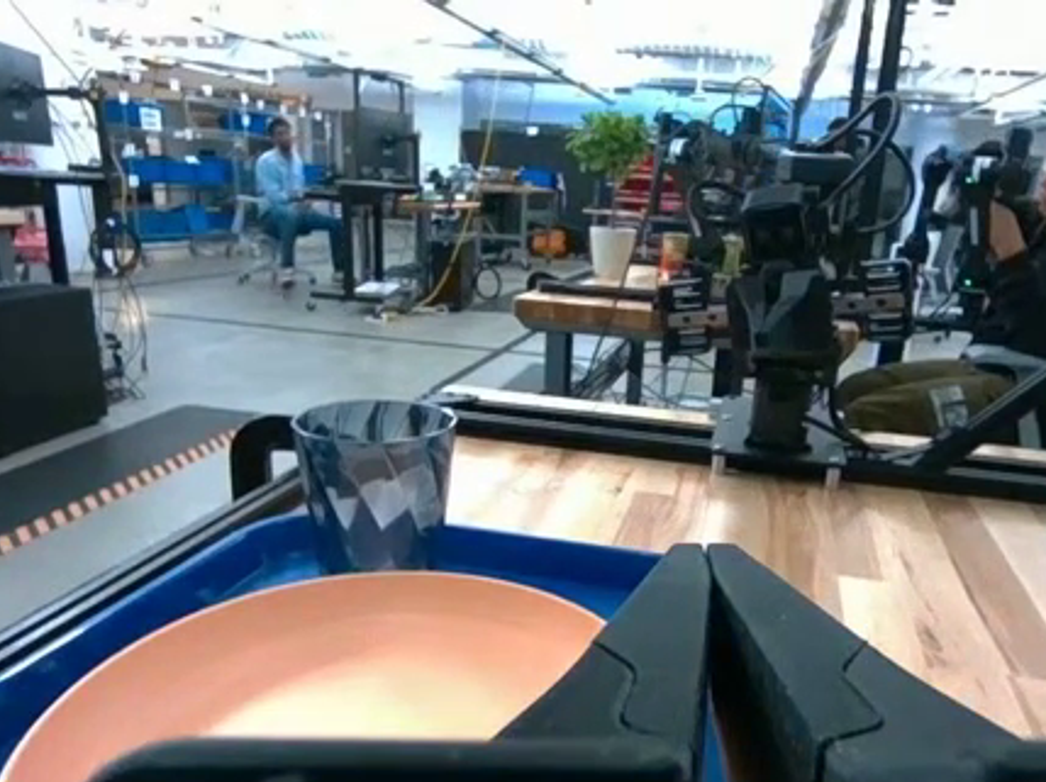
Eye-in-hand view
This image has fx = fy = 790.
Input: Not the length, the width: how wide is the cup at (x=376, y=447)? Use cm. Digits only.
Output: 7.5
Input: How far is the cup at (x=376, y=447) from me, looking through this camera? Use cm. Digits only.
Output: 41.9
